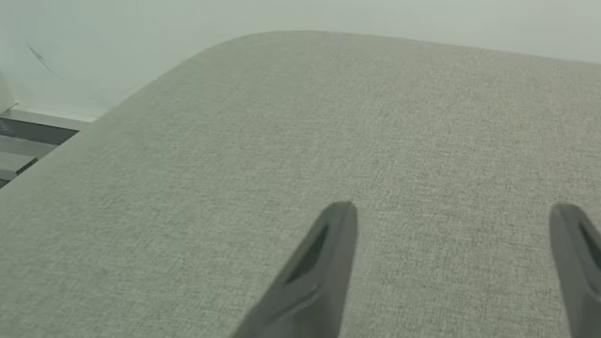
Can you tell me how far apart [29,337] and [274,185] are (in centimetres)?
12.1

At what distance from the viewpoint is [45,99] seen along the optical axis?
96.1cm

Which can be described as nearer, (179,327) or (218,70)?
(179,327)

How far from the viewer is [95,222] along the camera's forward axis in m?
0.271

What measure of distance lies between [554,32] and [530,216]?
420 mm

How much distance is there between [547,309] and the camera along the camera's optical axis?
0.172m

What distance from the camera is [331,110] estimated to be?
323mm

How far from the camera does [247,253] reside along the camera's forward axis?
0.758ft

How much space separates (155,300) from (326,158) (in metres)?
0.113

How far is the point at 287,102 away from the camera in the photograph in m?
0.343

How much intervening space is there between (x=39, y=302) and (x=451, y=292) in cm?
17.4

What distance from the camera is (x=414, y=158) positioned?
10.43 inches

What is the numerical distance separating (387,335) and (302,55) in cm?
28.9

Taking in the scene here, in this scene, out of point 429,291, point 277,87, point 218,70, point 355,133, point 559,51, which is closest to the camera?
point 429,291

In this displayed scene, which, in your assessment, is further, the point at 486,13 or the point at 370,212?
the point at 486,13

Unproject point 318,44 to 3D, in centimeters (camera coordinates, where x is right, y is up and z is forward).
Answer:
(1.8, 11.0, 44.0)

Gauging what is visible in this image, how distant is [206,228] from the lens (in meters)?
0.251

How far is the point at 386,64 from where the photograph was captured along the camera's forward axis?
1.251ft

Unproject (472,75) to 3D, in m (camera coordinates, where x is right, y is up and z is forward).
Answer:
(0.127, 0.072, 0.348)

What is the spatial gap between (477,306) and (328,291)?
0.118 metres

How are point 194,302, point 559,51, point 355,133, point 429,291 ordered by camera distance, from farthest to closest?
point 559,51, point 355,133, point 194,302, point 429,291

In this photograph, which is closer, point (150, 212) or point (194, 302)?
point (194, 302)

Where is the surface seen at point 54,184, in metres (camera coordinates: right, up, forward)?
(-0.132, -0.009, 0.309)
